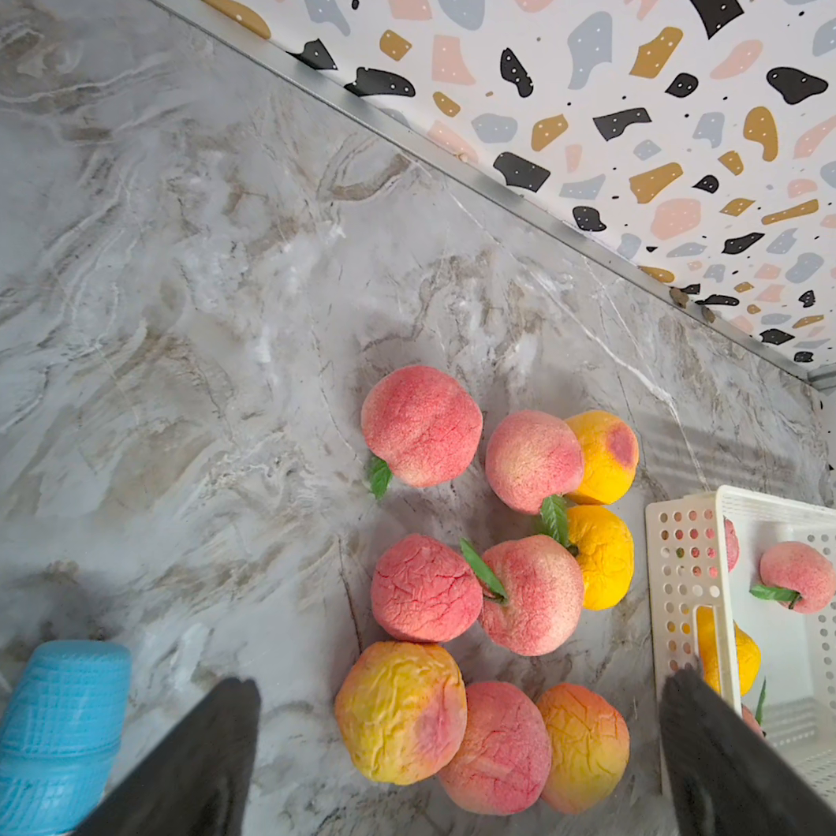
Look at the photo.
The horizontal offset in the image from the tool tip to the pink-red peach seen at <419, 417> is 24 mm to the left.
Along the tool axis, the pink peach seen at <535, 460> sits beyond the tool tip by 242 mm.
With respect to the fingers, the pink peach seen at <535, 460> is located on the right.
